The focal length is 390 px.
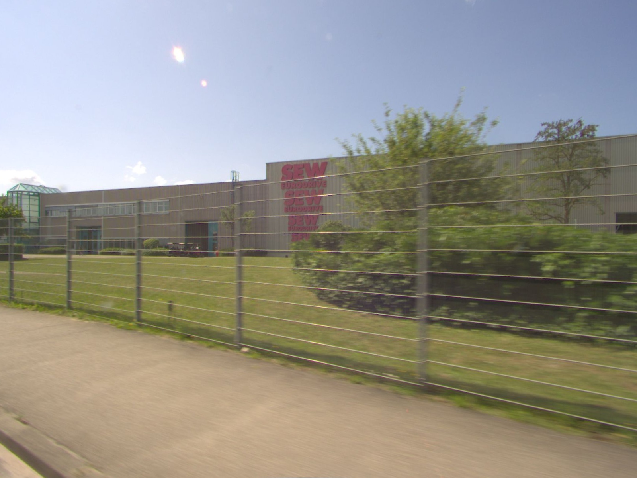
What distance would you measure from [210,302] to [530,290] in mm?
5811

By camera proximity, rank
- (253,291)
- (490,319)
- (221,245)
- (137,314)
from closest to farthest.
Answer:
1. (490,319)
2. (137,314)
3. (253,291)
4. (221,245)

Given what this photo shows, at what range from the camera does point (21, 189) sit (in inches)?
2580

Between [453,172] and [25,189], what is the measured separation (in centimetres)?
7753

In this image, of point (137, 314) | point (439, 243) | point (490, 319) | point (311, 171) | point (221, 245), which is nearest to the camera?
point (490, 319)

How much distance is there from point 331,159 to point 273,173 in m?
41.7

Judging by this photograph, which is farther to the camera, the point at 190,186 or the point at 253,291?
the point at 190,186

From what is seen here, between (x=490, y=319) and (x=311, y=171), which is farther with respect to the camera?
(x=311, y=171)

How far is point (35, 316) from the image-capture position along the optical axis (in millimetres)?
7656

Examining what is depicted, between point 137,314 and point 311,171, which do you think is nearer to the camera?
point 137,314

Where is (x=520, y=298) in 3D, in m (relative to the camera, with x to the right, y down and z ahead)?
(2.79, 0.79, 5.49)

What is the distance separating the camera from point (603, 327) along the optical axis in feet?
15.2

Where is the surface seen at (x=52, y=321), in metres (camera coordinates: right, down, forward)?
(-4.99, 1.48, 7.13)

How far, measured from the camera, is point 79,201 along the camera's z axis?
212 ft

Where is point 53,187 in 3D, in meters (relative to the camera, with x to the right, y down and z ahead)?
(-50.12, -9.37, 72.26)

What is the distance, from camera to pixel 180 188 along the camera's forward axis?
5769 cm

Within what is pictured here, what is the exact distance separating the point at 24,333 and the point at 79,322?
3.14ft

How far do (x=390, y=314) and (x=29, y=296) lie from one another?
29.9 ft

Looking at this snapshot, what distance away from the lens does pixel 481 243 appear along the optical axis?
545cm

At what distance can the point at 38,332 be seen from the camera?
6.27m

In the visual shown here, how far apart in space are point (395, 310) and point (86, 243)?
6029 mm

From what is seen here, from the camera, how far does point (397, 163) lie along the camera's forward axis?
11019 millimetres

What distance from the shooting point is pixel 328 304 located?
23.8 feet
